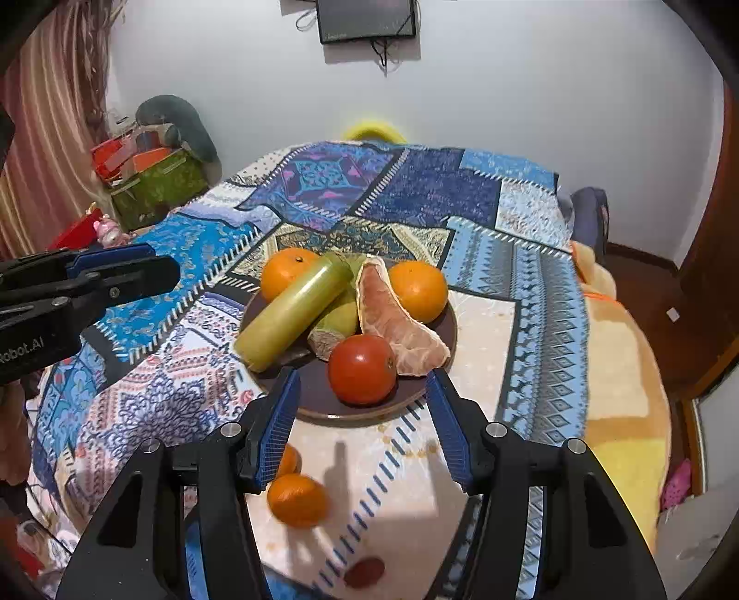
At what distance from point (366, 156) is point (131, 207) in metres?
1.387

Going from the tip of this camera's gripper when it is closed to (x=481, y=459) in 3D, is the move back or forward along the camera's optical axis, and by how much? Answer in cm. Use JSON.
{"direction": "back", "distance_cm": 6.4}

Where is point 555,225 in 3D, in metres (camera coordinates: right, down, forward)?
(0.296, -0.123, 0.349)

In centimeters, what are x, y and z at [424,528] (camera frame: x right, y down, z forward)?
(4.2, 14.7, 14.3)

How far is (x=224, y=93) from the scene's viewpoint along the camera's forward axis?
1.039m

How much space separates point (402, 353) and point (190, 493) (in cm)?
20.2

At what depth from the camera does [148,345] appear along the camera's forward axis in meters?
0.260

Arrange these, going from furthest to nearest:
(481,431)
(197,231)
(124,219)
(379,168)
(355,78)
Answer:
(124,219)
(355,78)
(379,168)
(197,231)
(481,431)

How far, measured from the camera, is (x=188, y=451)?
0.066 metres

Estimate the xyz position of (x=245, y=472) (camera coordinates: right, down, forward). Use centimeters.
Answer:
(-3.0, 4.4, 6.2)

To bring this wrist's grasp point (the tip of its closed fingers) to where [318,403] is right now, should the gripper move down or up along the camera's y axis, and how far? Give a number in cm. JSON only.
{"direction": "down", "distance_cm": 3.5}

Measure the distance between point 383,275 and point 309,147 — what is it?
45.8 centimetres

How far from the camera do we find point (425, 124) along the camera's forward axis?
105.3 cm

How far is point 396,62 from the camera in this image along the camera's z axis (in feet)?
2.841

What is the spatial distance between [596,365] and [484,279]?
0.157 m

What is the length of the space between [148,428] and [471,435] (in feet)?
0.885

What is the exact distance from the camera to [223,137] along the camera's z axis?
1.231 m

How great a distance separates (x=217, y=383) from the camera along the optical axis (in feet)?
0.753

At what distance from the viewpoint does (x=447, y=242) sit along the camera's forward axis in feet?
1.140

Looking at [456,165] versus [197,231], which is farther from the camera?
[456,165]

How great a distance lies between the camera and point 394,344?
213mm

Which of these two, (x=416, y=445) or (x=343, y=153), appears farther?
(x=343, y=153)

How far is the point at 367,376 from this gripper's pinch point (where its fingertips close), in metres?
0.053

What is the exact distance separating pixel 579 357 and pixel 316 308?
245 millimetres

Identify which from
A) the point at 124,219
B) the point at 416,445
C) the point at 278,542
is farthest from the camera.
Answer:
the point at 124,219

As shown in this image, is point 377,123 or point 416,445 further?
point 377,123

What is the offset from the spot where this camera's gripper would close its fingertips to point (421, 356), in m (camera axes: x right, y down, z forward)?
(0.043, 0.000, 0.074)
